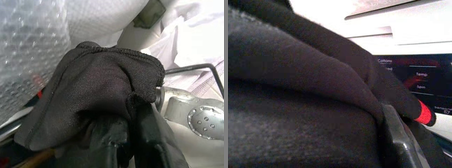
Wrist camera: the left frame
Q1. How far is the black garment near 98,91 to the surface at 28,132? No need to be exact.
A1. 3 inches.

Q2. How far into the scene is the surface at 191,31, counting from the camera? No need to be exact.
A2. 14 inches.

Q3. How far apart are the surface at 64,125 and the surface at 191,31 in real space, point to point? No need to be exact.
A3. 15 inches.

Q4. distance camera the surface at 64,125
No need to be exact.
A4. 3 inches.

Q5. I'm checking: the black garment near 98,91 further than 6 inches from the camera?
A5. No.

Q6. does the surface at 50,94 sit closer to the lens than the surface at 99,114 does
A6. No.

Q7. Need to know the nearer one: the surface at 28,132 or the surface at 13,71.
A7. The surface at 28,132.

